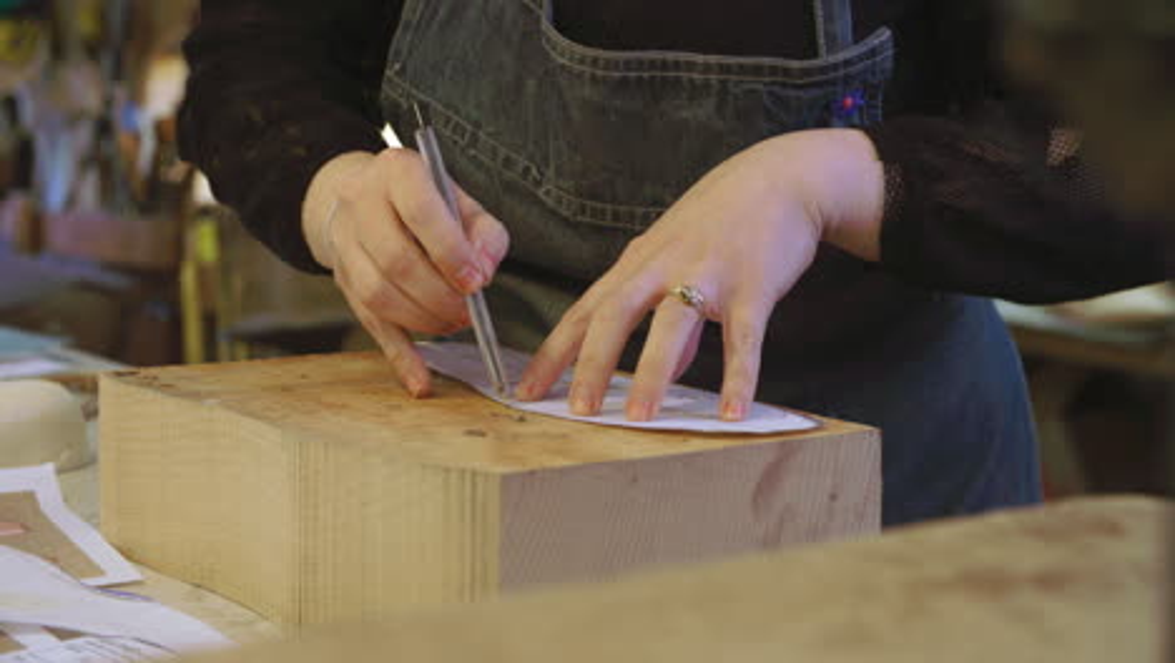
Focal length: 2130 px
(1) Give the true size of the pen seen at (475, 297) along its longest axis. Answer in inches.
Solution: 6in.
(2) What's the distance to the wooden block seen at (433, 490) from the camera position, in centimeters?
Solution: 82cm.
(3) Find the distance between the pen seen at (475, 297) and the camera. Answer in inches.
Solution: 40in.
